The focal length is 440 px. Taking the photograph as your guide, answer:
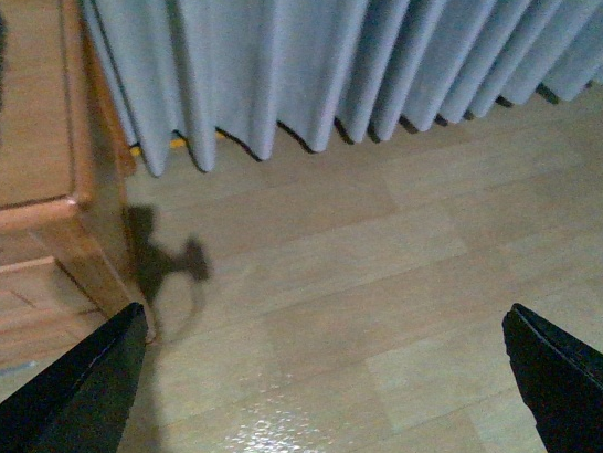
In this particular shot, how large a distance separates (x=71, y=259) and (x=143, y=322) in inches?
11.96

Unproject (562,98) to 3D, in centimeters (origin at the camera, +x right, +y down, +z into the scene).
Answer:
(66.1, -32.4, 112.6)

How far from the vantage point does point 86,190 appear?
1.058 feet

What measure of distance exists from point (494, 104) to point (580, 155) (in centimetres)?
24.6

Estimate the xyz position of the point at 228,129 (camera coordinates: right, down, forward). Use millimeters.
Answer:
(-146, -191, 864)

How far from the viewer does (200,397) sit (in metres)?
0.680

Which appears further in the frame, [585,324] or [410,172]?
[410,172]

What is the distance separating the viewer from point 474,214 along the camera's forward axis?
0.933 m

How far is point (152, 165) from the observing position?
860 millimetres

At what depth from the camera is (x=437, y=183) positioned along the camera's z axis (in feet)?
3.200

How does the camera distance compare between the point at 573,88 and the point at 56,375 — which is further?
the point at 573,88

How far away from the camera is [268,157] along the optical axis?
0.964 meters

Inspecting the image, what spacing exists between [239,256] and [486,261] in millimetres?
479

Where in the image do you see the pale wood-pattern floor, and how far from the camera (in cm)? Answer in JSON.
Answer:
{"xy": [376, 283], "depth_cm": 81.6}

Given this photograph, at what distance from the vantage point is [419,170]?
0.996m

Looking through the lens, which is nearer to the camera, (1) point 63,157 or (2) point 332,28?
(1) point 63,157

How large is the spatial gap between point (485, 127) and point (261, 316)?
29.98 inches

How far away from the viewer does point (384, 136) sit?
3.275 feet
